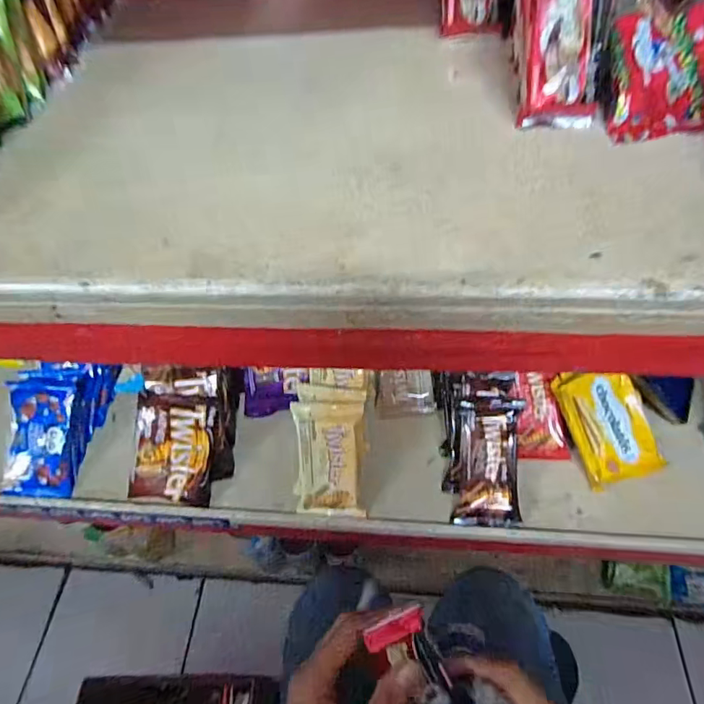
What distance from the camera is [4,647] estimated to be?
1.13m

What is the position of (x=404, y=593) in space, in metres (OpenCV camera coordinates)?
(0.066, 0.304, 0.606)

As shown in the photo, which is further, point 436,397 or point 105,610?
point 105,610

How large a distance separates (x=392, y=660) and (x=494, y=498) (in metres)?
0.26

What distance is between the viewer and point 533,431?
0.57 m

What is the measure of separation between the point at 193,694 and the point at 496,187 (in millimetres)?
951

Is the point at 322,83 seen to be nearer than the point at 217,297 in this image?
No

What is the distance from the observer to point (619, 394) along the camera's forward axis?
0.56 metres

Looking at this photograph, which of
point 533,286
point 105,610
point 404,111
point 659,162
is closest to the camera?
point 533,286

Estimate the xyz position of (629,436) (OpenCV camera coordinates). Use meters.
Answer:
(0.319, 0.097, 0.552)

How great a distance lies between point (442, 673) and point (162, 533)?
2.657 ft

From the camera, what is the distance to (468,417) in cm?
54.3

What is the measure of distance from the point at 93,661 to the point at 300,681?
110.9 cm

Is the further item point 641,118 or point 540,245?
point 641,118

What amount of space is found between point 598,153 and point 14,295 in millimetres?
323

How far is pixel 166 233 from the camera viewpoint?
10.58 inches

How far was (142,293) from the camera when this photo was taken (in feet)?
0.75

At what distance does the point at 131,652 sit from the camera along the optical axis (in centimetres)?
122.9

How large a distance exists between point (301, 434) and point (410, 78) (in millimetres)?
357

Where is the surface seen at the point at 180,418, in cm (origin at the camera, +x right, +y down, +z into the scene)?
(-20.3, 7.9, 56.8)

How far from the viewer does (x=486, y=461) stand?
535 mm

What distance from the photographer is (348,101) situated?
335 millimetres

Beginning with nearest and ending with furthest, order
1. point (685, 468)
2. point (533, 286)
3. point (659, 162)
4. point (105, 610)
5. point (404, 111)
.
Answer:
1. point (533, 286)
2. point (659, 162)
3. point (404, 111)
4. point (685, 468)
5. point (105, 610)
